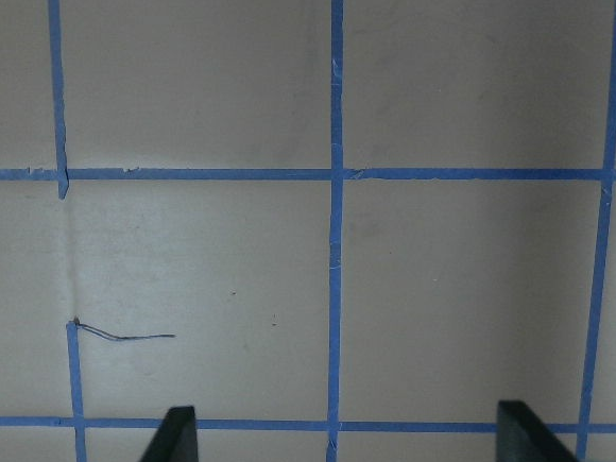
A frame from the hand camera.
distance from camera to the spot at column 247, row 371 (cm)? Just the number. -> 46.8
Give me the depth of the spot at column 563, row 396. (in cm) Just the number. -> 46.5
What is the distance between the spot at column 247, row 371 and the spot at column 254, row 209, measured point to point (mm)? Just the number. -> 154
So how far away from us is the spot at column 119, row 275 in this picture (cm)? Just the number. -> 45.7
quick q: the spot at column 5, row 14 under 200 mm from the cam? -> no
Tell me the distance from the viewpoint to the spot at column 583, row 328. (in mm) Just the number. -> 456
